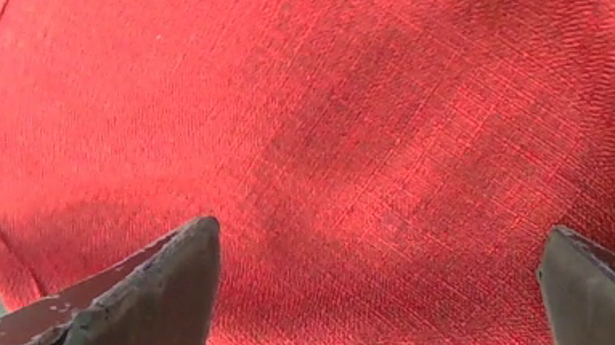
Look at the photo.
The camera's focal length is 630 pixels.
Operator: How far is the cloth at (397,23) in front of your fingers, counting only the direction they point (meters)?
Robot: Still 0.044 m.
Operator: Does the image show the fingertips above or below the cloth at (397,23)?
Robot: The fingertips appear below the cloth at (397,23) in the image.
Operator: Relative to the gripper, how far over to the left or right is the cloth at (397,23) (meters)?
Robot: Best guess: 0.006 m to the right.
